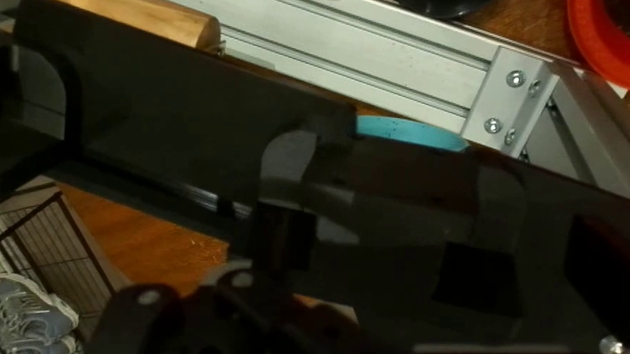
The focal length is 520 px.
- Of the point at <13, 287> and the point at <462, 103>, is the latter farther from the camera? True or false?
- false
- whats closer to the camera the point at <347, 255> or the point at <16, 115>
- the point at <347, 255>
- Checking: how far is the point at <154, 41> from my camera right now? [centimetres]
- about 19.8 centimetres
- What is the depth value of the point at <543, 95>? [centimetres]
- about 35.4 centimetres
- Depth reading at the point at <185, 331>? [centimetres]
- about 11.1 centimetres
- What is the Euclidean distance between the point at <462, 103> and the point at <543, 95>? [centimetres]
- about 6.6 centimetres
